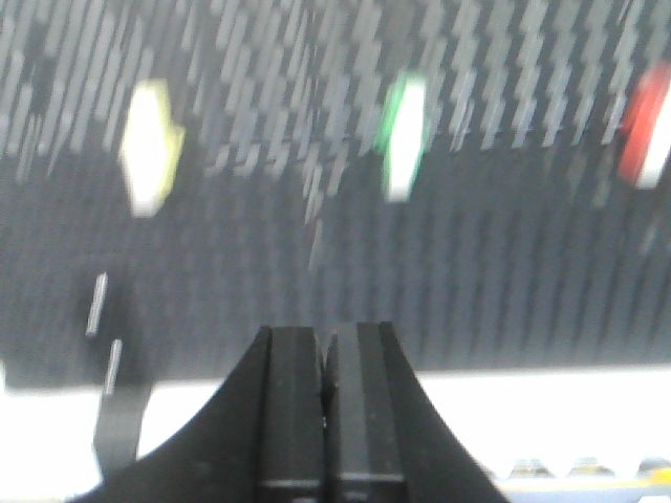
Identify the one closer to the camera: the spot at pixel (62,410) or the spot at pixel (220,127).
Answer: the spot at pixel (220,127)
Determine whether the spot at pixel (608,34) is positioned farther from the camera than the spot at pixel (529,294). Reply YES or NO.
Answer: NO
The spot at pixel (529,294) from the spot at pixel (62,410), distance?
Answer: 29.4 cm
